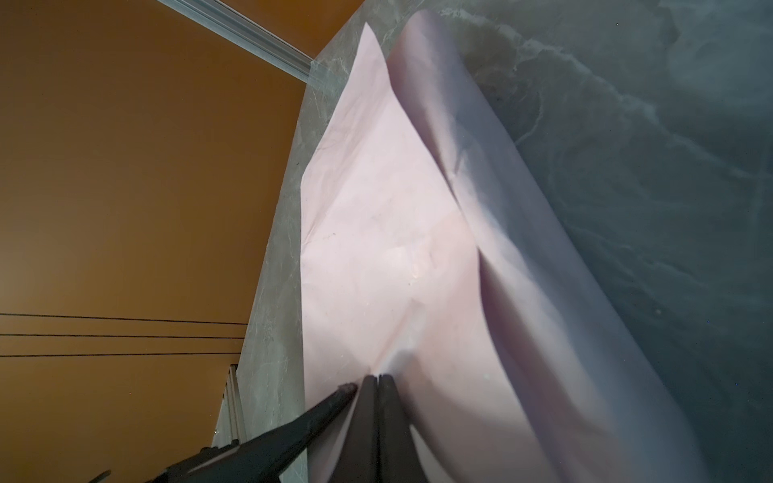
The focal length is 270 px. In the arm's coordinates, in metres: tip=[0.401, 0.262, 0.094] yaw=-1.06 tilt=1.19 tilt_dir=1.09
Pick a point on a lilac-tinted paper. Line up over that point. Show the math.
Lilac-tinted paper: pixel (414, 296)
Spot straight below the gripper: (503, 379)
Error right in the image ≈ 0.016 m, after correcting for the viewing angle (in raw pixels, the point is left of the landing spot)
Error up in the image ≈ 0.028 m
Image right, in the arm's axes = (cos(yaw), sin(yaw)) = (cos(-1.06), sin(-1.06)) = (0.489, -0.872)
Image up, in the arm's axes = (-sin(yaw), cos(yaw)) = (0.872, 0.489)
Move = error right · image right + error up · image up = 0.016 · (0.489, -0.872) + 0.028 · (0.872, 0.489) = (0.032, 0.000) m
New position = tip + move = (0.401, 0.262) + (0.032, 0.000) = (0.433, 0.262) m
Length of the move = √(0.032² + 0.000²) = 0.032 m
Already lined up (within 0.02 m)? 0.032 ≥ 0.02, so no
